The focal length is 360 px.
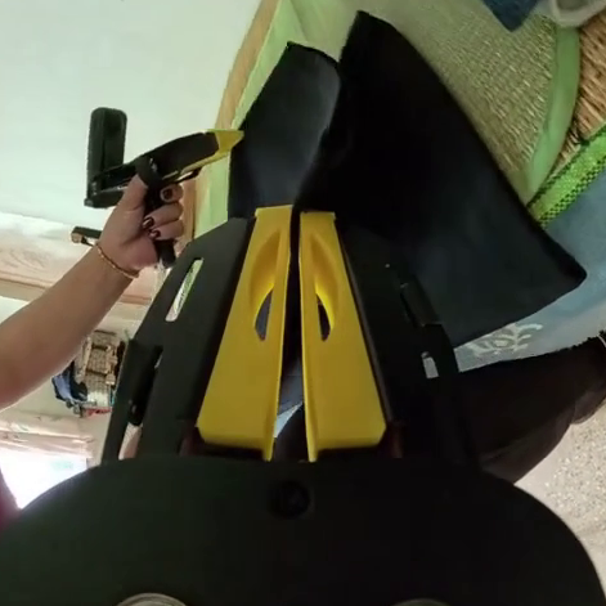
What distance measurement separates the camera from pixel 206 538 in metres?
0.048

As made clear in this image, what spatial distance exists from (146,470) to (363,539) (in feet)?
0.115

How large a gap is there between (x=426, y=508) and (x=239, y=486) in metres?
0.029

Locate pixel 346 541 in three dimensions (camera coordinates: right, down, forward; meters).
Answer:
(0.006, 0.036, 0.049)

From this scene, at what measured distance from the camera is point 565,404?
0.553m

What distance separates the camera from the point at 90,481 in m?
0.051

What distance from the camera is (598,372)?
656 mm

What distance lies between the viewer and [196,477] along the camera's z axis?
0.054 m

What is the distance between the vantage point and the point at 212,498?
0.052 metres

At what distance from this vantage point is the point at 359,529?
1.96 inches

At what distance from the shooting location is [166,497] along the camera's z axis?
0.051m

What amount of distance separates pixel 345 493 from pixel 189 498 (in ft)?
0.077

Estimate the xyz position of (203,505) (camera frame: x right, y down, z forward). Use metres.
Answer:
(-0.015, 0.032, 0.051)

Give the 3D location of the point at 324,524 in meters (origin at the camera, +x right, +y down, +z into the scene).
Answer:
(0.003, 0.033, 0.050)

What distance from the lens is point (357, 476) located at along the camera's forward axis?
5.5 cm
